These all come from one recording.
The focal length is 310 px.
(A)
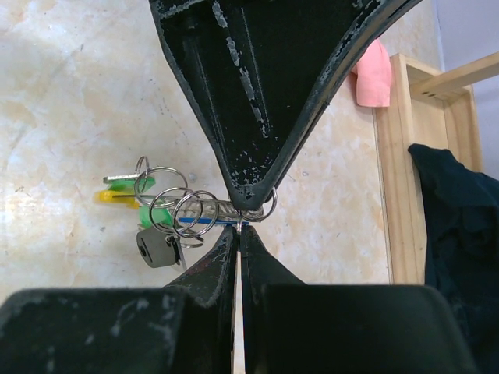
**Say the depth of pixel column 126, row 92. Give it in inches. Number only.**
10.5

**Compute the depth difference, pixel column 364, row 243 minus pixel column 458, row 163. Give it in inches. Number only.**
2.3

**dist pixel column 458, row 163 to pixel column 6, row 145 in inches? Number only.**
17.4

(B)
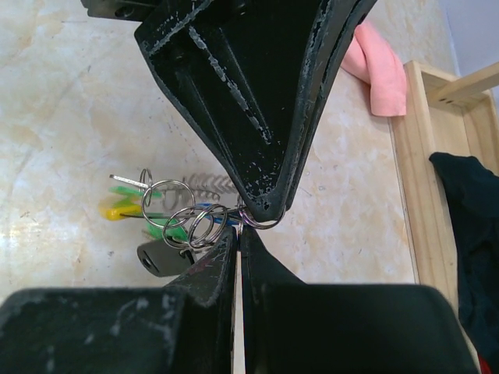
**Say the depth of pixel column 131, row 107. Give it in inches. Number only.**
10.2

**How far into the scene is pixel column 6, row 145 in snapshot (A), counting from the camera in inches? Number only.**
8.5

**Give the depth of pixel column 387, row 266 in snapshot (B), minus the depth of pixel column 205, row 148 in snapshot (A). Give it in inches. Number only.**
3.3

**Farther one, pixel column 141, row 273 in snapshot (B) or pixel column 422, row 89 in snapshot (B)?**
pixel column 422, row 89 in snapshot (B)

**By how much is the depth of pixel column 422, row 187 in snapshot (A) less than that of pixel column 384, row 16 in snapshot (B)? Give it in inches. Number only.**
3.4

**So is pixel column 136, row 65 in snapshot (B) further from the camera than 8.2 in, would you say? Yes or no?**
yes

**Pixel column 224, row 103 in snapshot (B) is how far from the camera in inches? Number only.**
4.5

